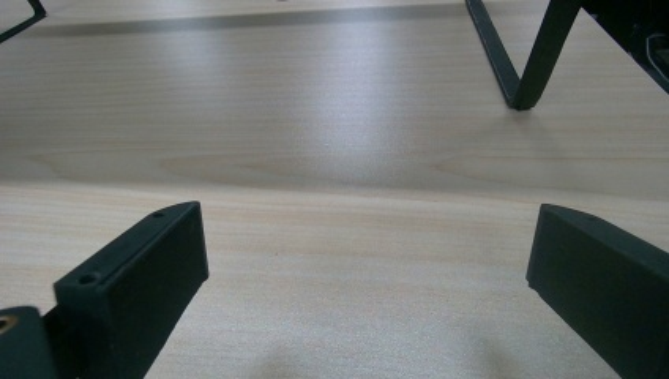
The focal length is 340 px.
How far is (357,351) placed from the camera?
148mm

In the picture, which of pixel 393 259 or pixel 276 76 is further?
pixel 276 76

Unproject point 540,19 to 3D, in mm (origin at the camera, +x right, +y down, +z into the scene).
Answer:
(207, -170, 341)

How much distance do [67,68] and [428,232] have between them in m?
0.412

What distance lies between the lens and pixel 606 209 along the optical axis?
0.186 metres

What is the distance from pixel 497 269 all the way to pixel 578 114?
0.487 feet

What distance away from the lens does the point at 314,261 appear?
18.0 centimetres

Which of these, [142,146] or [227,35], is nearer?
[142,146]

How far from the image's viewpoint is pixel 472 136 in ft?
0.770

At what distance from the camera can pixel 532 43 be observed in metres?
0.311

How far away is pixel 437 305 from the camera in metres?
0.158

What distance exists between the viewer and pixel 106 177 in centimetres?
23.9

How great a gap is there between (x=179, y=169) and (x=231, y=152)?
3.7cm

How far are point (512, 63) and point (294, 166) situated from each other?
205 mm

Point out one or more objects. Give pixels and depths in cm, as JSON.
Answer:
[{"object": "black leg", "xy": [540, 65], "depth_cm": 22.3}]

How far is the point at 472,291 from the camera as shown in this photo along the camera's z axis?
16.2cm

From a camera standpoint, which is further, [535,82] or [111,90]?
[111,90]

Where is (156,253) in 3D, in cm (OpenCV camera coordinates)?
(-3.6, 1.3, 6.9)
